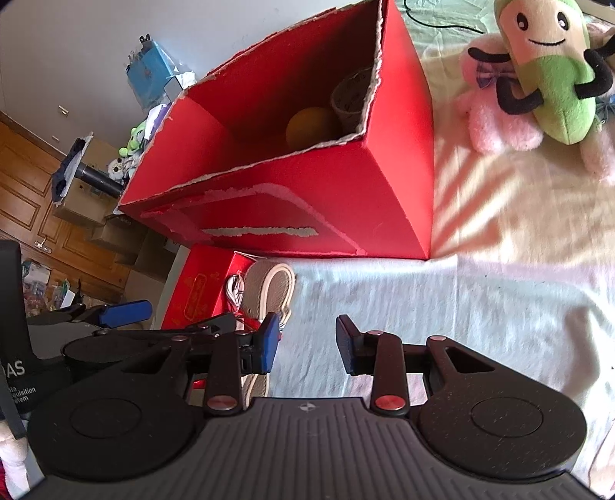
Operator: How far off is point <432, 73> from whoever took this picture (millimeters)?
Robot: As far as I can tell, point <432, 73> is 270 mm from the camera.
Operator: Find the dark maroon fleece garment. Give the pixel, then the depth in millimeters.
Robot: I can't find the dark maroon fleece garment in this picture.
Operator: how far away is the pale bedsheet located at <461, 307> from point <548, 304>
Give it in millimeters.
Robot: The vector from point <548, 304> to the pale bedsheet located at <461, 307> has a length of 65 mm.
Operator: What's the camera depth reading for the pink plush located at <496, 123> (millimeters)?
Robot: The pink plush located at <496, 123> has a depth from the camera of 175 mm.
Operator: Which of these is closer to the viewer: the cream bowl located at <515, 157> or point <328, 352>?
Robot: No cream bowl in view, so I can't say.
